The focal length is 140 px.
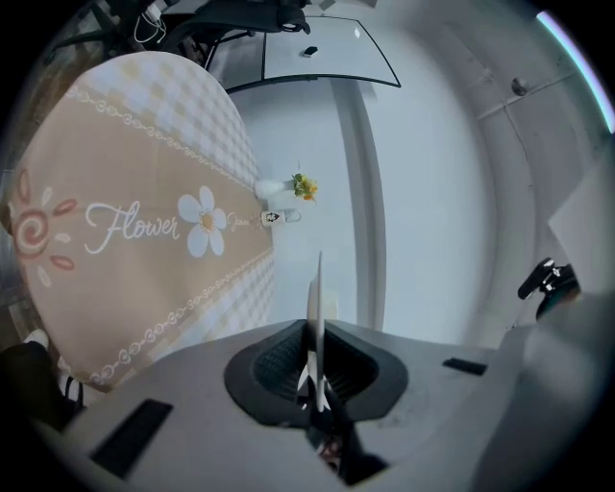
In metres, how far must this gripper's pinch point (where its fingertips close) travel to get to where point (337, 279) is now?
0.88

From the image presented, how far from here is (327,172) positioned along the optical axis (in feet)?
2.95

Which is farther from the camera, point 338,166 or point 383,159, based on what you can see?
point 338,166

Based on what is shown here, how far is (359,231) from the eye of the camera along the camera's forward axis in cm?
92.4

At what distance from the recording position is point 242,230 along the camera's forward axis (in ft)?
1.64

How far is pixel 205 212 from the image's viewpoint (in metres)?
0.29

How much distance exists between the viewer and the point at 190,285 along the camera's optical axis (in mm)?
225

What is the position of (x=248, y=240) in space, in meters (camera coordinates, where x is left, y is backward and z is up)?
(0.236, -0.545, 0.024)

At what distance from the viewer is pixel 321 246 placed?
0.94 m

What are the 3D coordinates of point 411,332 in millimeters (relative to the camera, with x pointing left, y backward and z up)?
(-798, -881, -667)

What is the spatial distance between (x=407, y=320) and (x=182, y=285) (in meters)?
1.25

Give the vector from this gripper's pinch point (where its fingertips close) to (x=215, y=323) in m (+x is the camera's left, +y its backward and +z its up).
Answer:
(0.218, -0.163, -0.121)

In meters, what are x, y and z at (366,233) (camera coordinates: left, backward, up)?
(-0.387, -0.922, 0.092)

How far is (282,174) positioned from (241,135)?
41.0cm

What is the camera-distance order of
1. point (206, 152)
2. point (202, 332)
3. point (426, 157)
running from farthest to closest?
point (426, 157) → point (206, 152) → point (202, 332)

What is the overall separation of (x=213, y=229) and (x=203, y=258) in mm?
89

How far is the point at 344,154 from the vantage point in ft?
2.90

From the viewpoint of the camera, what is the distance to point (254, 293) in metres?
0.53

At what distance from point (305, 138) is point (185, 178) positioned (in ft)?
3.04

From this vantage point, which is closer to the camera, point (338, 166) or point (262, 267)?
point (262, 267)

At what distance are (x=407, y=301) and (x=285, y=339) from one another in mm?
1088

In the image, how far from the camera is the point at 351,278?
0.95 m

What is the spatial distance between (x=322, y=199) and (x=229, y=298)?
2.565 ft

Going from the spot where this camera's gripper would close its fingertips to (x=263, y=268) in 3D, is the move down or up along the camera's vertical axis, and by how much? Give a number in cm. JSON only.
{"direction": "down", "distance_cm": 5.4}

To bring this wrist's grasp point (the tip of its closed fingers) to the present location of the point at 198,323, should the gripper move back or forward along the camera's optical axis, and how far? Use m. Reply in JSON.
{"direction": "forward", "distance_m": 0.112}

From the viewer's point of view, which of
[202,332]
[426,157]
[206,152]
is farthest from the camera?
[426,157]

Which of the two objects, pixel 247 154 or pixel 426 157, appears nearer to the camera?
pixel 247 154
